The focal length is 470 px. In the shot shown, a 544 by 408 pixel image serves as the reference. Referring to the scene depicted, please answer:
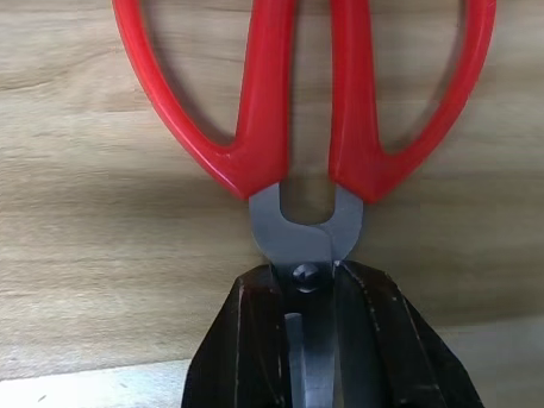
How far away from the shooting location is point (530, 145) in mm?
117

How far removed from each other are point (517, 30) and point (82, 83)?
0.346 feet

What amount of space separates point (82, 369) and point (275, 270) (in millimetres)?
50

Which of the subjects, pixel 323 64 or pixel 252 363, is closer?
pixel 252 363

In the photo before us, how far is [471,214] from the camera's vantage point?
0.374ft

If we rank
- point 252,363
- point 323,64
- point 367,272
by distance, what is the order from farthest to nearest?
point 323,64 > point 367,272 > point 252,363

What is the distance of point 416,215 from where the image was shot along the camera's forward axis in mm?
112

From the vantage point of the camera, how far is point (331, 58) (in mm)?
110

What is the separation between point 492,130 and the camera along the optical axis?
11.6 centimetres

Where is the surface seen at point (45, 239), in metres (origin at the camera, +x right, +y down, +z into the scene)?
(-0.051, 0.008, 0.104)

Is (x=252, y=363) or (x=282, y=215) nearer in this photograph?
(x=252, y=363)

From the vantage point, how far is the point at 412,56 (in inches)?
4.50

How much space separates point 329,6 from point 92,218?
72mm

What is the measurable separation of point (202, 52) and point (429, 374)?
8.1 cm

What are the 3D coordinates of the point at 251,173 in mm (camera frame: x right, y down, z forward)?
(-4, -6, 98)

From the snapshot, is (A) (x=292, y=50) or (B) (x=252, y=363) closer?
(B) (x=252, y=363)

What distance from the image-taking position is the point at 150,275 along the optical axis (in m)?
0.106

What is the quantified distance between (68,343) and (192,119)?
0.058 metres

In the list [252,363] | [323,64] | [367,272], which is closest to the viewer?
[252,363]

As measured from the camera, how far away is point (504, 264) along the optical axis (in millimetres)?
115

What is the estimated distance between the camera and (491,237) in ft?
0.375

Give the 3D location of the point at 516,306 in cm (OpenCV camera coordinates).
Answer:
(6.1, 2.5, 11.5)

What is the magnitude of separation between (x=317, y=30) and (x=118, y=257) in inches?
2.71
